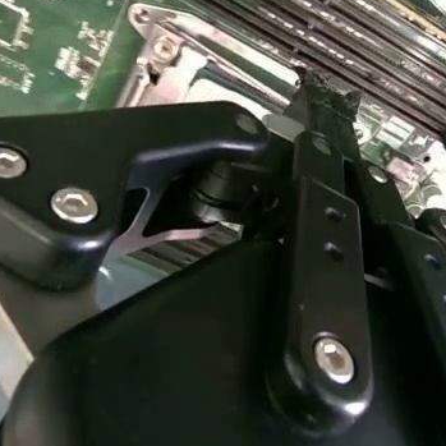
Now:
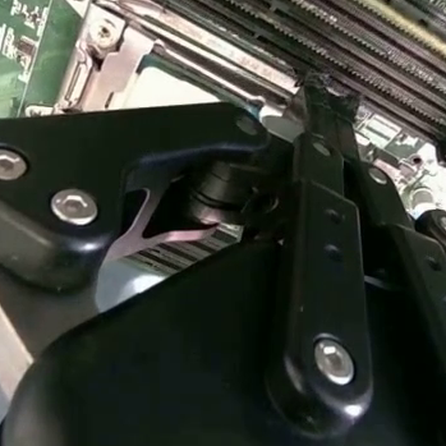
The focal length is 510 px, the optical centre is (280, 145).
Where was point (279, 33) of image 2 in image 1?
[313, 48]
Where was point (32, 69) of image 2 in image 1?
[91, 87]
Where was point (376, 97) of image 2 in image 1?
[394, 101]
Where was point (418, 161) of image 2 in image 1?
[428, 159]
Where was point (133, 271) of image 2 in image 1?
hidden
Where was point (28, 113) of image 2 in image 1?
hidden
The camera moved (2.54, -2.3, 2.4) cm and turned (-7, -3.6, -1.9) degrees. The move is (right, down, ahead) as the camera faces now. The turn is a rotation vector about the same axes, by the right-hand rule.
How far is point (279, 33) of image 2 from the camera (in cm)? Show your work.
Same point in image 1: (313, 48)
Lens distortion: small
Without the rotation = (313, 48) rotated by (7, 3.6, 1.9) degrees = (351, -18)
Parallax in x = 351 - 279 = 72 px
Pixels from centre = 351 - 280 = 71 px
Depth = (focal length * move right - pixels from centre * move ahead) / parallax = (510 * 2.54 - 71 * 2.4) / 72 = (1295.4 - 170.4) / 72 = 1125 / 72 = 15.6 cm
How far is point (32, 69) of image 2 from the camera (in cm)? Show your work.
Same point in image 1: (91, 87)
Lens distortion: small
Without the rotation = (91, 87) rotated by (7, 3.6, 1.9) degrees = (126, 19)
Parallax in x = 126 - 32 = 94 px
Pixels from centre = 126 - 280 = -154 px
Depth = (focal length * move right - pixels from centre * move ahead) / parallax = (510 * 2.54 - (-154) * 2.4) / 94 = (1295.4 - (-369.6)) / 94 = 1665 / 94 = 17.7 cm
